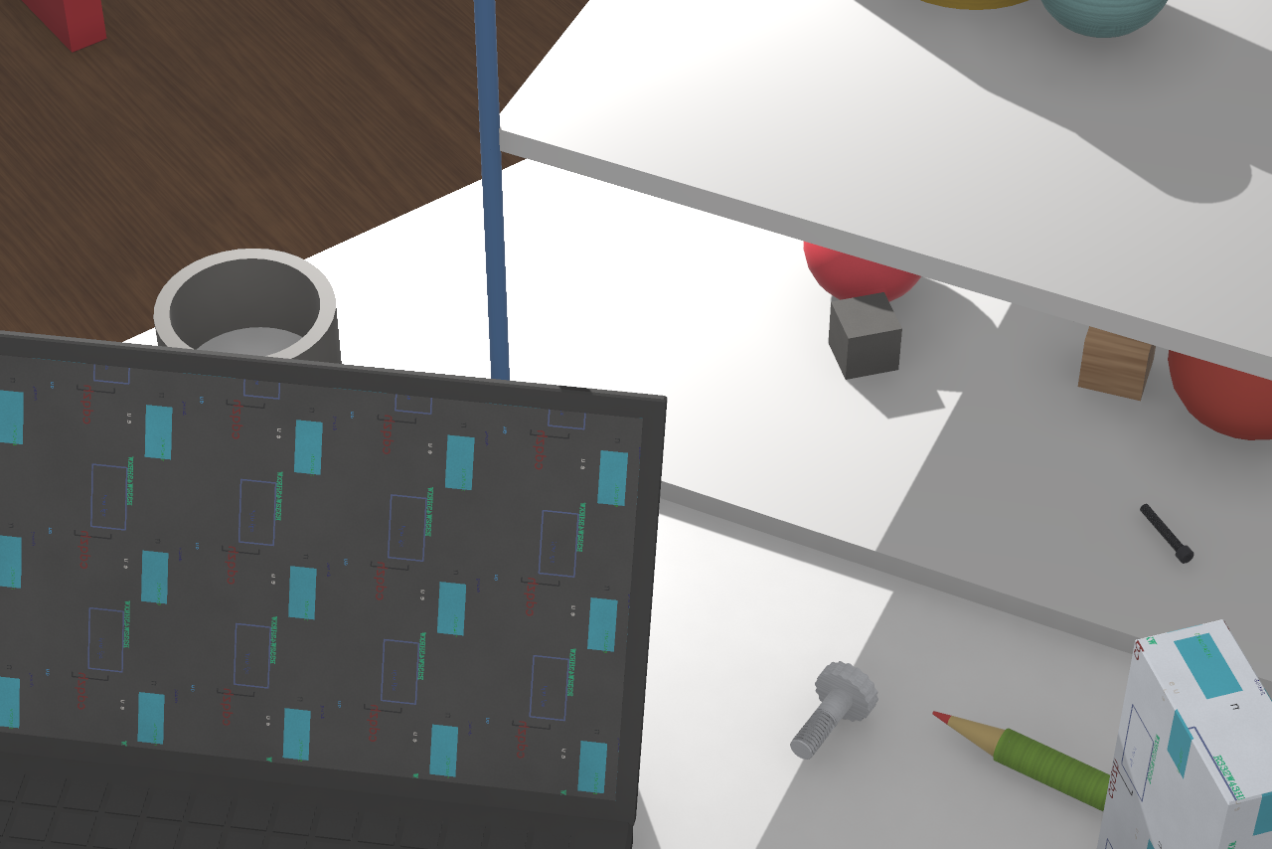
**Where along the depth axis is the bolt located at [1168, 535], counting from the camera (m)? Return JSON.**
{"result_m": 1.40}

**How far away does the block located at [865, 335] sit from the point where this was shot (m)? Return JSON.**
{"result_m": 1.47}

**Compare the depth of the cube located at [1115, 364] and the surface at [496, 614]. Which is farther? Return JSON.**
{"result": "cube located at [1115, 364]"}

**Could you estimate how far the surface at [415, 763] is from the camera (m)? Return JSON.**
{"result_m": 1.29}

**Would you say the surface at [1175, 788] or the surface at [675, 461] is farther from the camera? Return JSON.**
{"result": "surface at [675, 461]"}

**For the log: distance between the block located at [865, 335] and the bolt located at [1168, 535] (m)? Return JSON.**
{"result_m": 0.18}

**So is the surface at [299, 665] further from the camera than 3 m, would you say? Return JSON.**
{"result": false}

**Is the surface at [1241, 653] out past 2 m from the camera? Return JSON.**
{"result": false}

